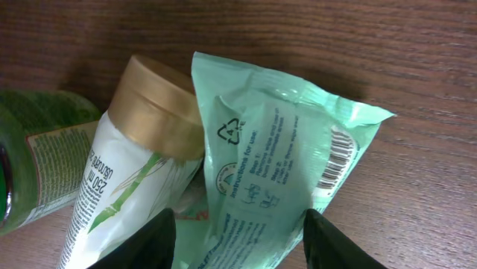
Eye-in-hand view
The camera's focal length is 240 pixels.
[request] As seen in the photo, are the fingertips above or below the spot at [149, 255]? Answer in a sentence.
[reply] In the photo, the fingertips are above the spot at [149, 255].
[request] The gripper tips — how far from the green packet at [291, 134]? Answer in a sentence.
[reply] Right now, the green packet at [291, 134] is 4.2cm from the gripper tips.
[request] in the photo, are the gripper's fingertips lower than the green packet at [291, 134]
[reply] Yes.
